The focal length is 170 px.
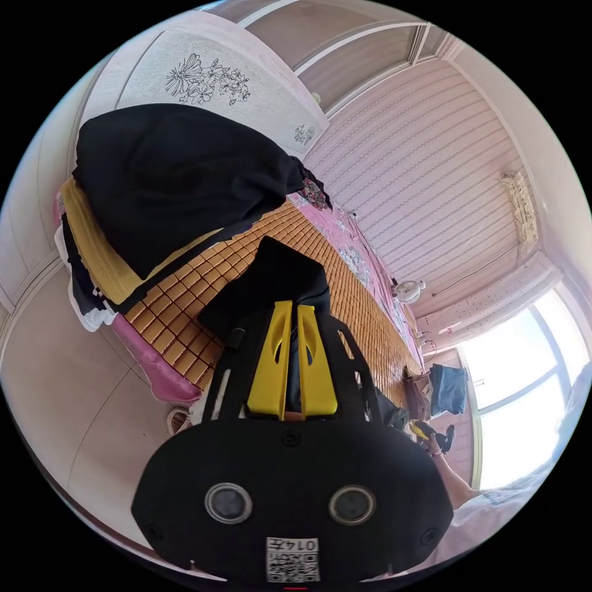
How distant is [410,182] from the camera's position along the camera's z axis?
1.437m

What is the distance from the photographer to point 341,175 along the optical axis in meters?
1.664

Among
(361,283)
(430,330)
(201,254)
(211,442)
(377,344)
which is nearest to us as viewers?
(211,442)

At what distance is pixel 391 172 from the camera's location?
1.458 metres

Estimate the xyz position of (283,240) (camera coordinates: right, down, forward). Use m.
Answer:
(-0.053, -0.236, 0.642)

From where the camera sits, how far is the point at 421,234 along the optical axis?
1.741 metres

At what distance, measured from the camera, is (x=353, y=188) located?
172.2 centimetres

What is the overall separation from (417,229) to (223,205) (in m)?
2.349

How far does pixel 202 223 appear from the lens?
0.158 m

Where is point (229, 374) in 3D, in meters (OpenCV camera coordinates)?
(-0.031, 0.032, 0.070)

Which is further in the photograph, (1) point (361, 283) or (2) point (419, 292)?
(2) point (419, 292)

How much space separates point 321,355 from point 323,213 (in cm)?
131.0

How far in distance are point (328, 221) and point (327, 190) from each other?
97.6cm

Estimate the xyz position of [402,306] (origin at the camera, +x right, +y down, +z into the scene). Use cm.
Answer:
(115.8, 5.1, 171.6)

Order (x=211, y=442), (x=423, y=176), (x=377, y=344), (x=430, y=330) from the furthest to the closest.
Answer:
1. (x=430, y=330)
2. (x=423, y=176)
3. (x=377, y=344)
4. (x=211, y=442)

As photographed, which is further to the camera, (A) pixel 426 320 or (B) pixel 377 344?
(A) pixel 426 320

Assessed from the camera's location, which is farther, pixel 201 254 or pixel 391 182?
pixel 391 182

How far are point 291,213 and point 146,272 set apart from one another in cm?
80.2

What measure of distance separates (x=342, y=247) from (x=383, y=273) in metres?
0.810

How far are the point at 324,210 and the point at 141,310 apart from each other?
53.01 inches

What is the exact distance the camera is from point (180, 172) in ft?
0.405

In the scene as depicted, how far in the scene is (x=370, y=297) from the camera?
3.437 feet

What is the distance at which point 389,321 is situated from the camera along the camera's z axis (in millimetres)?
1138
